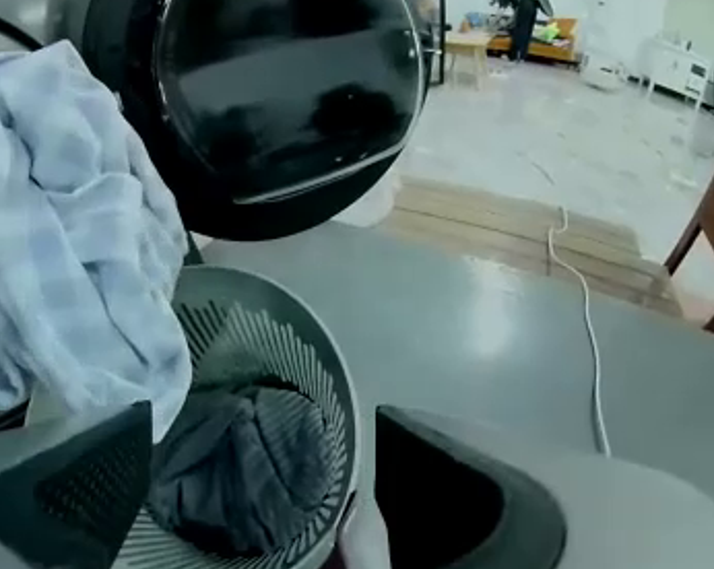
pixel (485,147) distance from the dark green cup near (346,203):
Not in view
